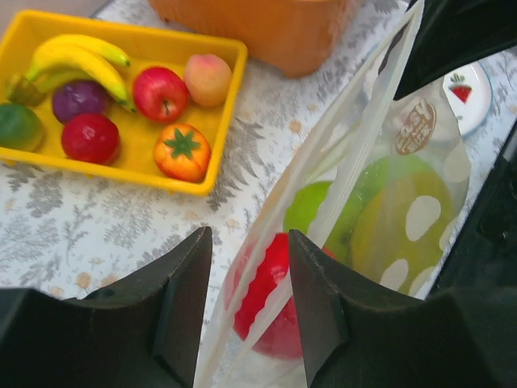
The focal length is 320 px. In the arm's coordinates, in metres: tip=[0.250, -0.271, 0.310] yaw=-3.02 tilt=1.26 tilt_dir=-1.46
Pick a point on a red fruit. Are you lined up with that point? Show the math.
Red fruit: at (90, 137)
Going straight down, the gripper lands at: (248, 291)
Gap right in the image ~ -0.209 m
Gap up in the image ~ 0.187 m
Image right, in the arm's axes = (cos(yaw), sin(yaw)) = (cos(-3.02), sin(-3.02)) = (-0.993, -0.121)
Image up, in the arm's axes = (-sin(yaw), cos(yaw)) = (0.121, -0.993)
Move = gap right * image right + gap up * image up = -0.209 * (-0.993, -0.121) + 0.187 * (0.121, -0.993) = (0.230, -0.160) m
Goal = tip + move = (0.250, -0.271) + (0.230, -0.160) = (0.480, -0.431) m
Distance to move = sqrt(0.230**2 + (-0.160)**2) = 0.280 m
Lined up (within 0.02 m)? 0.280 >= 0.02, so no
